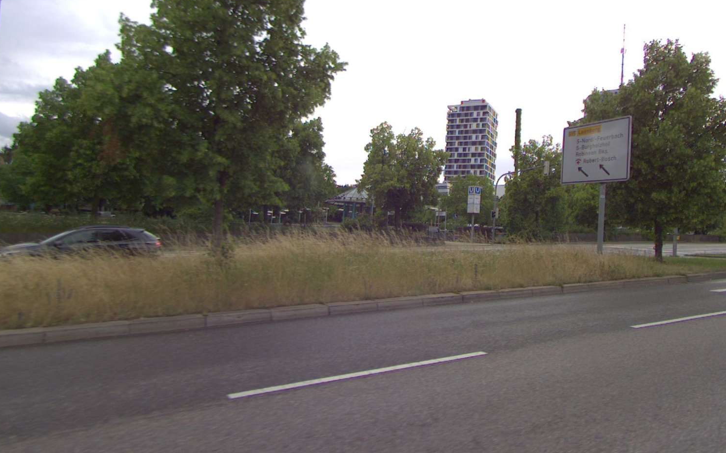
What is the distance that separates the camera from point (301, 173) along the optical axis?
1212 inches

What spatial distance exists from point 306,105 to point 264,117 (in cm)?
188

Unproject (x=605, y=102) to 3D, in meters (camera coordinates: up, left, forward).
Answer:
(4.63, -9.40, 18.14)

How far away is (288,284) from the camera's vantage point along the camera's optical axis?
8826 millimetres

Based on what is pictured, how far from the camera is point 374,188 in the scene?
37085 mm

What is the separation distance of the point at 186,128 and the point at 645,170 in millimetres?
16355

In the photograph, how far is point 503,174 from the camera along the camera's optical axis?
46.7m

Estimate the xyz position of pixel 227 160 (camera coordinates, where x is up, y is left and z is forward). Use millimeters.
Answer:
(1223, 2558, 9179)

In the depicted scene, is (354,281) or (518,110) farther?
(518,110)

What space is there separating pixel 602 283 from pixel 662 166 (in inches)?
324

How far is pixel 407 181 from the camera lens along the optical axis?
37092mm

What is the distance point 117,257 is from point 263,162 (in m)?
3.25

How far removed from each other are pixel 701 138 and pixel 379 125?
22760 mm

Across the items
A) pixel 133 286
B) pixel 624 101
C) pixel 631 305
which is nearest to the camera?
pixel 133 286

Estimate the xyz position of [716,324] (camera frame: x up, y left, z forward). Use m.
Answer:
(-1.40, -5.25, 7.00)

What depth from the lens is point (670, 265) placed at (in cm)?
1472

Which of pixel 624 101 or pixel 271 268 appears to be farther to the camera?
pixel 624 101

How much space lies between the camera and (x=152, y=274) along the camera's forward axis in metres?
8.50

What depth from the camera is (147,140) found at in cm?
841

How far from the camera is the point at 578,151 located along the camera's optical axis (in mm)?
14771

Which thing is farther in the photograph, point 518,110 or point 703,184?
point 518,110

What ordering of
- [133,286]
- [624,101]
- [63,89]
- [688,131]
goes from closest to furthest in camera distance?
[133,286] → [688,131] → [624,101] → [63,89]

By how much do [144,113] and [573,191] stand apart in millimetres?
46791
